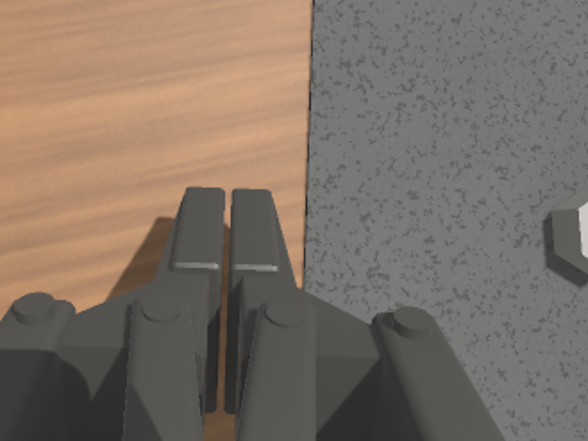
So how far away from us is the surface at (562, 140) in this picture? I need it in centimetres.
14.6
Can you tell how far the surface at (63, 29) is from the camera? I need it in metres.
0.117
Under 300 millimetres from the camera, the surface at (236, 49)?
yes
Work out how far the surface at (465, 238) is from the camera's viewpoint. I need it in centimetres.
13.9
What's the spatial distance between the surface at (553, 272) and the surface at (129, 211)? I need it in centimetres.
9.1
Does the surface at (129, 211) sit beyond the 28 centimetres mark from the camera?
no
